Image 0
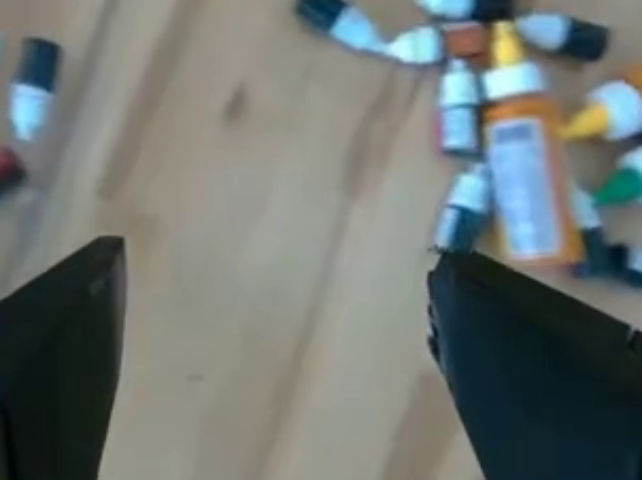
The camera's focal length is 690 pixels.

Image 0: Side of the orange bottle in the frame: right.
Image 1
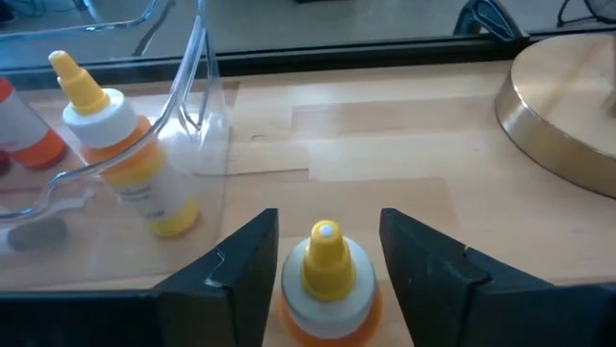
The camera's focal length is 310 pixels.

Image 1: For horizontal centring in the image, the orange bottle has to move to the right.
